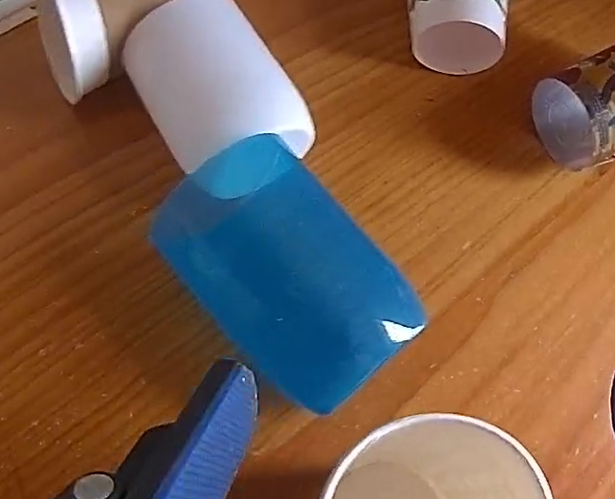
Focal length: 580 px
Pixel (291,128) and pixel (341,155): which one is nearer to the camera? pixel (291,128)
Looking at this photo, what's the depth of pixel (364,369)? 21.1 centimeters
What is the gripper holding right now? Nothing
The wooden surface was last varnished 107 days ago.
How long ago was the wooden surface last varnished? 107 days ago
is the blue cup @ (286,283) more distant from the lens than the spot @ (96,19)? no
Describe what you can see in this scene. Several cups are spread over a wooden surface, most of them lying on their sides. A translucent blue one is near the middle, with a white one just behind it and others around the edges. Part of a blue and black gripper shows at the lower left.
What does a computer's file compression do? It makes files take up less storage space.
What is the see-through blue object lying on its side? A plastic cup
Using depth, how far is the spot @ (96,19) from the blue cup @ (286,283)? 15.6 centimeters
